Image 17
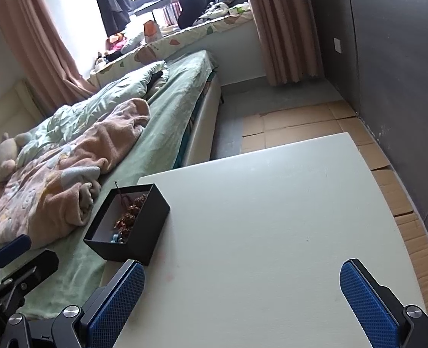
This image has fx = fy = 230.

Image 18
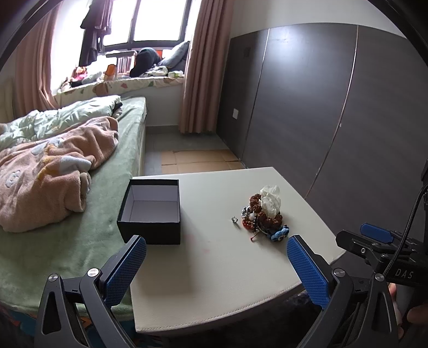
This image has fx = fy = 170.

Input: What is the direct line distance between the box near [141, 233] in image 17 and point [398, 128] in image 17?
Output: Approx. 909 millimetres.
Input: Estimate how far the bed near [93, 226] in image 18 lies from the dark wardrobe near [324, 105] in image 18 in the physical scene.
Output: Approx. 955 millimetres.
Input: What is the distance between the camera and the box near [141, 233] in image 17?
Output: Approx. 316 millimetres.
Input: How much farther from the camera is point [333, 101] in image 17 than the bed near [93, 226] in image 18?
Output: 1036 millimetres.
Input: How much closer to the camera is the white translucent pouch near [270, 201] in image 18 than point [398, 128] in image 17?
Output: 335 millimetres.
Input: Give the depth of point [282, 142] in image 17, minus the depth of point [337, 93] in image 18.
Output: 611 millimetres.
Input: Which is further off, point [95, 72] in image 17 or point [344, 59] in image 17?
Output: Point [95, 72] in image 17.
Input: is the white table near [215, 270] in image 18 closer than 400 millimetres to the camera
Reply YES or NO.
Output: YES.
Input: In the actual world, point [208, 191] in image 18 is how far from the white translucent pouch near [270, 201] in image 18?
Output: Approx. 148 millimetres.
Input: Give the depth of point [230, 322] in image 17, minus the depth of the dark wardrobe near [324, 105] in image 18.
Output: -417 millimetres.
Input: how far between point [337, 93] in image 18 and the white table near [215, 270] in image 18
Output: Approx. 825 millimetres.
